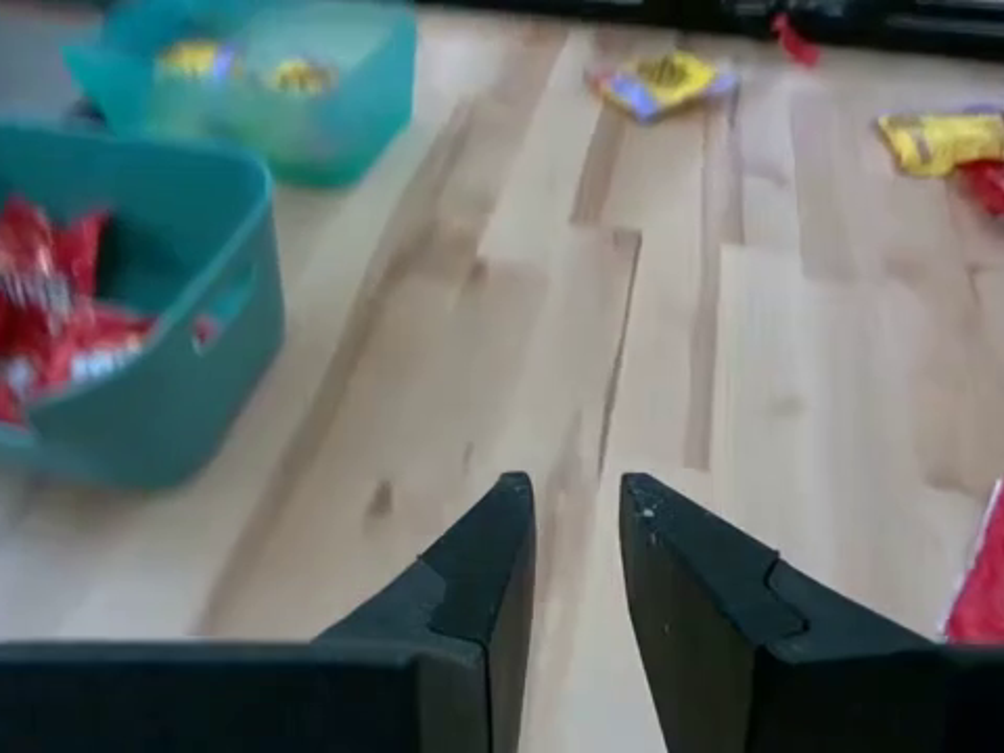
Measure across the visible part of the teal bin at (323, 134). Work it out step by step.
Real size ≈ 19.5 cm
Opposite edges: (81, 85), (411, 96)
Apparent size = √((411 − 81)² + (96 − 85)²) = 330 px
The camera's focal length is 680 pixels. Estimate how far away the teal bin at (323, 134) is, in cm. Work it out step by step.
Depth = focal length × real size ÷ apparent size = 680 × 19.5 ÷ 330 = 40.2 cm
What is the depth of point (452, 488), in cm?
27.6
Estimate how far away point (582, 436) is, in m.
0.293
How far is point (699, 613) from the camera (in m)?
0.070
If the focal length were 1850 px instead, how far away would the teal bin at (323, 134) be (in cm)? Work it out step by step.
Depth = focal length × real size ÷ apparent size = 1850 × 19.5 ÷ 330 = 109.3 cm
